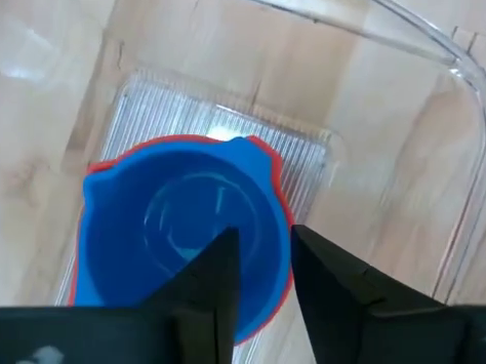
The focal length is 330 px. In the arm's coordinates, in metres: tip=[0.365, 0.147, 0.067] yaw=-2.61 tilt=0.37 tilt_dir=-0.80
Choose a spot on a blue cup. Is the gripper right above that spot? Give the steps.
Blue cup: pixel (180, 236)
Spot straight below the gripper: (264, 218)
Offset right in the image ≈ -0.042 m
Offset up in the image ≈ -0.007 m
Image right, in the arm's axes = (cos(yaw), sin(yaw)) = (cos(-2.61), sin(-2.61)) = (-0.862, -0.507)
Image up, in the arm's axes = (-sin(yaw), cos(yaw)) = (0.507, -0.862)
Move = offset right × image right + offset up × image up = -0.042 × (-0.862, -0.507) + (-0.007) × (0.507, -0.862) = (0.033, 0.027) m
New position = tip + move = (0.365, 0.147) + (0.033, 0.027) = (0.398, 0.174) m
Length of the move = √(0.033² + 0.027²) = 0.043 m
Lined up (within 0.02 m)? 0.043 ≥ 0.02, so no
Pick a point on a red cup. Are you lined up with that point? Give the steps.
Red cup: pixel (276, 175)
Spot straight below the gripper: (264, 218)
Offset right in the image ≈ 0.004 m
Offset up in the image ≈ 0.022 m
Image right, in the arm's axes = (cos(yaw), sin(yaw)) = (cos(-2.61), sin(-2.61)) = (-0.862, -0.507)
Image up, in the arm's axes = (-sin(yaw), cos(yaw)) = (0.507, -0.862)
Move = offset right × image right + offset up × image up = 0.004 × (-0.862, -0.507) + 0.022 × (0.507, -0.862) = (0.008, -0.021) m
New position = tip + move = (0.365, 0.147) + (0.008, -0.021) = (0.373, 0.126) m
Length of the move = √(0.008² + (-0.021)²) = 0.022 m
Lined up (within 0.02 m)? 0.022 ≥ 0.02, so no
